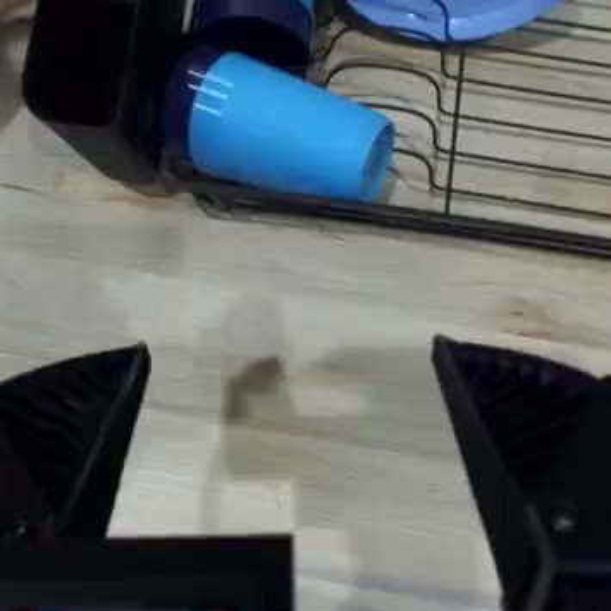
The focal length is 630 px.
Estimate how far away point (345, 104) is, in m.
0.35
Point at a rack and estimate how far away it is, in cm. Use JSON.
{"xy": [575, 152], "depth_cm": 44.8}
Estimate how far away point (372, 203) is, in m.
0.35
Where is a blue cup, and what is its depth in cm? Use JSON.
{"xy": [269, 135], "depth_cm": 34.7}
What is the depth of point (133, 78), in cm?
32.8
